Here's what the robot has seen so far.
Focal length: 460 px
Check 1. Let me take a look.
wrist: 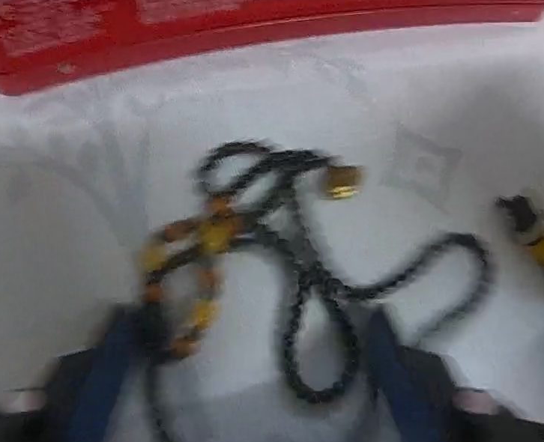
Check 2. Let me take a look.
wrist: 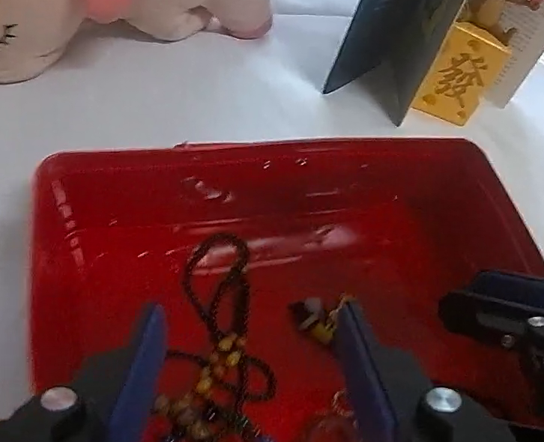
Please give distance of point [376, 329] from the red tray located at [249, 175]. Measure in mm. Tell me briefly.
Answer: Somewhere around 113 mm.
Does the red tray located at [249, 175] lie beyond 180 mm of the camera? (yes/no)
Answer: yes
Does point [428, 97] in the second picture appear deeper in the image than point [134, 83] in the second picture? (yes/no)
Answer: yes
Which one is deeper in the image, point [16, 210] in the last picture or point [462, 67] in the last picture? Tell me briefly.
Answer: Point [462, 67] in the last picture, it's more distant.
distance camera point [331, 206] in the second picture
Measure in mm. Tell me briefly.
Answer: Roughly 287 mm.
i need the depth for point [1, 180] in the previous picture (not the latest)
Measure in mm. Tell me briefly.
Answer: 126 mm from the camera.
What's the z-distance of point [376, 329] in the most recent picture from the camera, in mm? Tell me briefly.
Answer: Roughly 255 mm.
